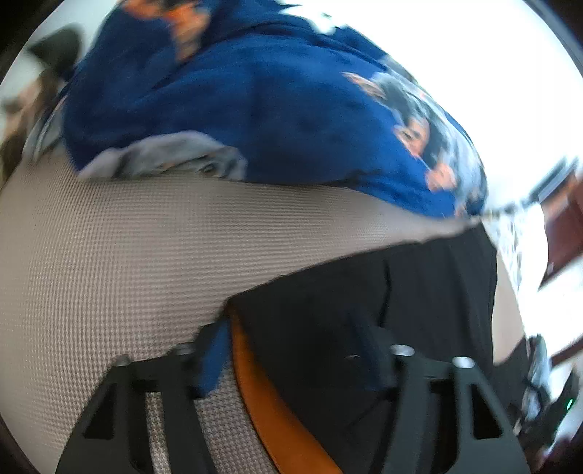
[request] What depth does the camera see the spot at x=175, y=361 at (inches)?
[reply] 2.6
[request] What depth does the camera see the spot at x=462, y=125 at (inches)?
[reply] 13.7
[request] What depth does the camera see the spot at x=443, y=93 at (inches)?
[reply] 11.1
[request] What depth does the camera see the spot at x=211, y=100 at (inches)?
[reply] 4.3
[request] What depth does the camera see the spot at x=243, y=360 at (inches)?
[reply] 4.0
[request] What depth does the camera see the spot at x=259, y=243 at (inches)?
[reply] 6.1
